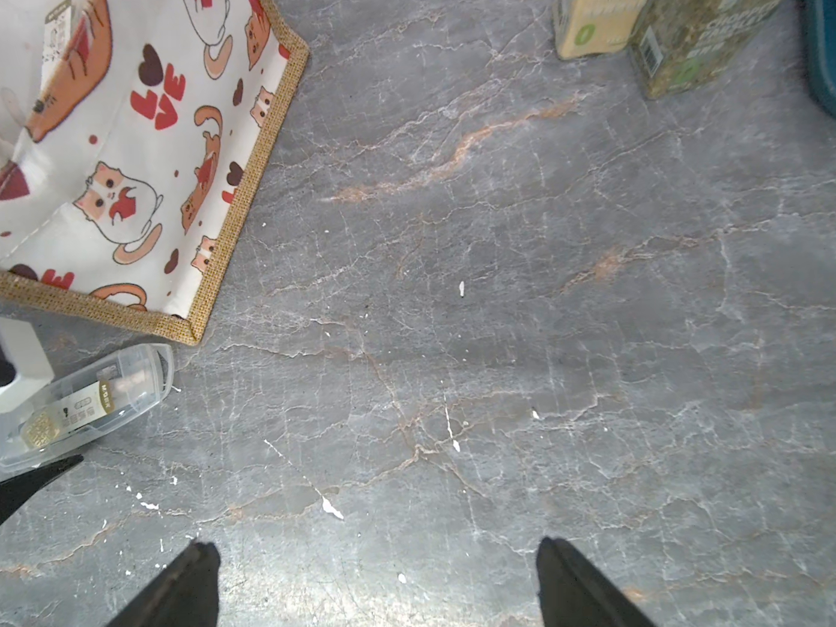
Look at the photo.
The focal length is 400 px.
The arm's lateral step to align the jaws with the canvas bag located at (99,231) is thirteen centimetres left.
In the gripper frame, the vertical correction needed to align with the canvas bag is four centimetres up.
